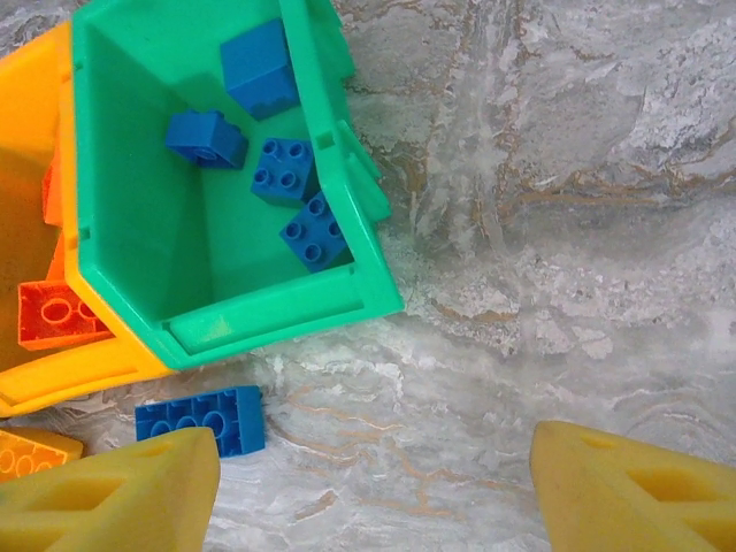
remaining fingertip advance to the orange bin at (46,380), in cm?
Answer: 11.9 cm
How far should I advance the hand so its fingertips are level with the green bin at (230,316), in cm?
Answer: 10.3 cm
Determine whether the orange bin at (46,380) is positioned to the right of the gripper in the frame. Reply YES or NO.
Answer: NO
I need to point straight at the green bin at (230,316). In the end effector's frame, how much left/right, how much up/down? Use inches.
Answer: left 2.5 in, down 1.1 in
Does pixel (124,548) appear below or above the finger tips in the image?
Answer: below
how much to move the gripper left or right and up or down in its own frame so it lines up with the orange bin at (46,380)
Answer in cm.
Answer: left 17.0 cm, down 7.7 cm
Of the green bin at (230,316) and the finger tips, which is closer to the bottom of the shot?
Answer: the finger tips
